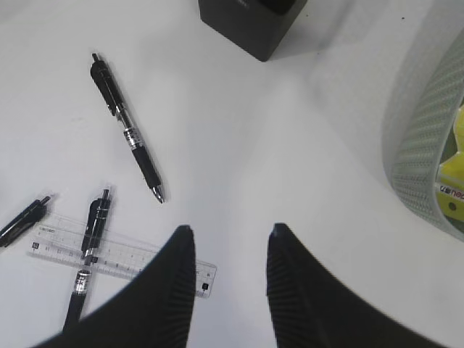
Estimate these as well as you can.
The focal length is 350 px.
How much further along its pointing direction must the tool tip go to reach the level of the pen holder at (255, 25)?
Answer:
approx. 178 mm
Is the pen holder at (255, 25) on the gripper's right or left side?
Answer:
right
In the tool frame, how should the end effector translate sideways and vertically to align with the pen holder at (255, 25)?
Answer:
right: 22 mm and up: 55 mm
